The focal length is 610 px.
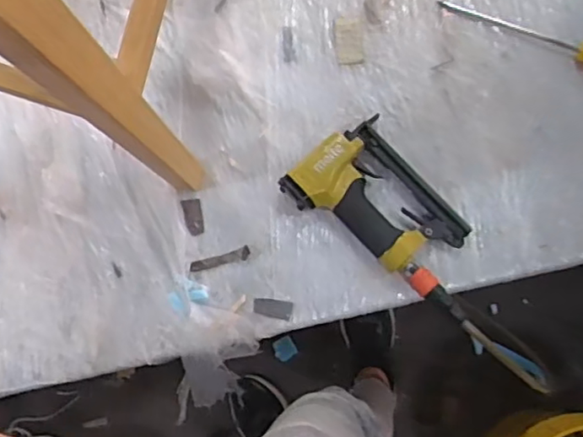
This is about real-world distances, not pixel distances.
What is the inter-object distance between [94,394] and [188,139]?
78.9 cm

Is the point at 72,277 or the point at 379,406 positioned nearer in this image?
the point at 72,277

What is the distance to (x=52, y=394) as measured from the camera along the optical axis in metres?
1.31

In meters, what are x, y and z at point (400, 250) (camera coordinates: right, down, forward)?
(0.124, 0.037, 0.687)

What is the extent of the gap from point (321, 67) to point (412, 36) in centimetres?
12.1

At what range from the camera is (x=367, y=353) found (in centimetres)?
121.5

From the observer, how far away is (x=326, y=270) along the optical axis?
717mm

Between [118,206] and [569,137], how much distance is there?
0.55m

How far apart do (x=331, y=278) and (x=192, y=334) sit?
17.4 cm

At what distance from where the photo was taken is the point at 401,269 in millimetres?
693

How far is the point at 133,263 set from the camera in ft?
2.41

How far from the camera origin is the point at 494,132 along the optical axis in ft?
2.37

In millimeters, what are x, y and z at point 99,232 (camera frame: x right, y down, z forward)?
(-233, 17, 740)

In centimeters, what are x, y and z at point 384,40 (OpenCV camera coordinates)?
(11.7, -22.4, 76.1)

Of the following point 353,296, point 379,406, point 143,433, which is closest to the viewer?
point 353,296

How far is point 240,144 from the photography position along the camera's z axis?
0.75 meters

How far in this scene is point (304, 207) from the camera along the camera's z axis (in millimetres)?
713

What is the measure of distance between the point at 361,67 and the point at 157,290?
0.37 meters

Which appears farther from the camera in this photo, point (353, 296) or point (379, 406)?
point (379, 406)

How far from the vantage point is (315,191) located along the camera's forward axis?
0.70 m

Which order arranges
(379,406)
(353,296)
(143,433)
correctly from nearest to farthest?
1. (353,296)
2. (379,406)
3. (143,433)

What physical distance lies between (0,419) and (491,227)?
1099 millimetres
